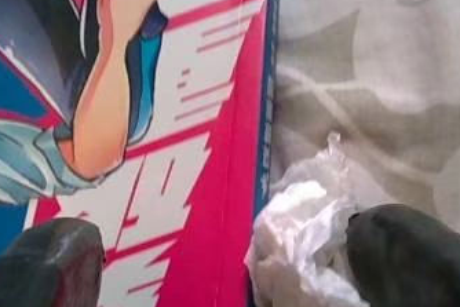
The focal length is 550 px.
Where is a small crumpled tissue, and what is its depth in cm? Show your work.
Location: (309, 273)
Opposite edges: (248, 264), (353, 279)
Span in pixels = √((353 − 248)² + (279 − 264)²) = 106 px
True span ≈ 2.0 cm
Distance from the camera = focal length × true span ÷ span in pixels = 550 × 2.0 ÷ 106 = 10.4 cm
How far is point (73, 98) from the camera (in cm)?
12.6
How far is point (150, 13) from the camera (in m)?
0.127
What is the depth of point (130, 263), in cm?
11.1
